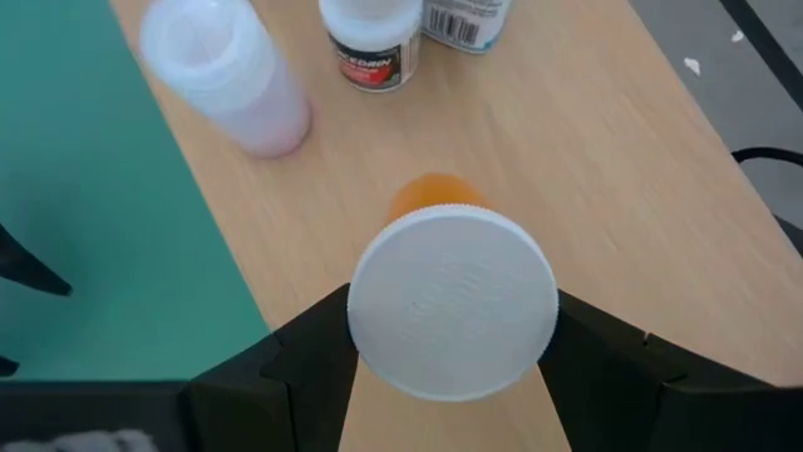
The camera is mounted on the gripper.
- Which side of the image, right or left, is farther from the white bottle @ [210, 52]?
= right
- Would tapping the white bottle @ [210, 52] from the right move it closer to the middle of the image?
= no
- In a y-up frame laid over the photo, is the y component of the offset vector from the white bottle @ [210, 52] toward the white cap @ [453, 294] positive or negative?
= negative
